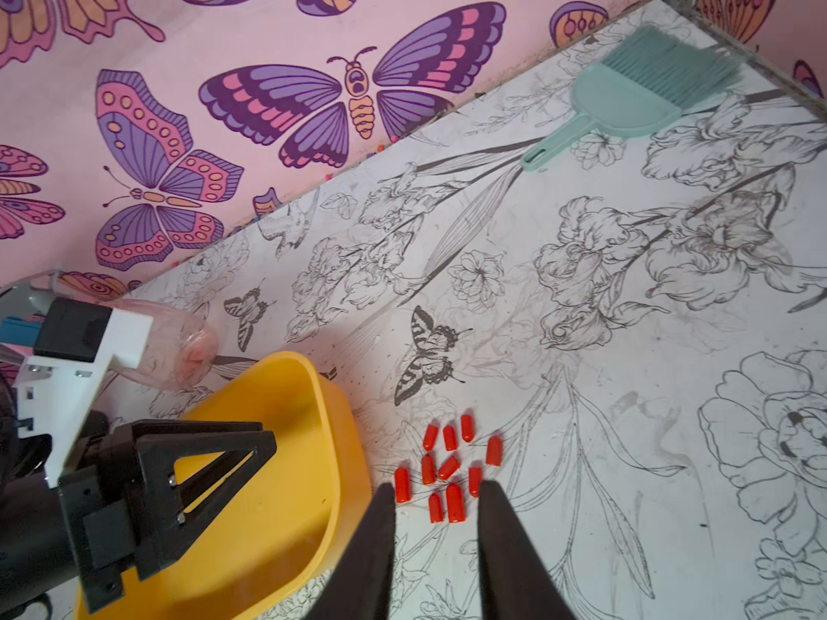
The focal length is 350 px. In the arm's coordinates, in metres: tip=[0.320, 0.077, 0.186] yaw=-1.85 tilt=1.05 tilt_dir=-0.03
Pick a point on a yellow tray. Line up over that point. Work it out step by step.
Yellow tray: pixel (281, 530)
Spot straight below the gripper: (538, 516)
Gap right in the picture ≈ -0.218 m
Gap up in the picture ≈ -0.010 m
Picture right, in the arm's axes = (cos(yaw), sin(yaw)) = (cos(-1.85), sin(-1.85)) = (-0.276, -0.961)
Picture up, in the arm's axes = (-sin(yaw), cos(yaw)) = (0.961, -0.276)
Move = gap right × picture right + gap up × picture up = -0.218 × (-0.276, -0.961) + (-0.010) × (0.961, -0.276) = (0.051, 0.212) m
Goal = tip + move = (0.320, 0.077) + (0.051, 0.212) = (0.371, 0.289) m
Length of the move = √(0.051² + 0.212²) = 0.218 m
Lined up before moving (within 0.02 m)? 0.218 ≥ 0.02, so no
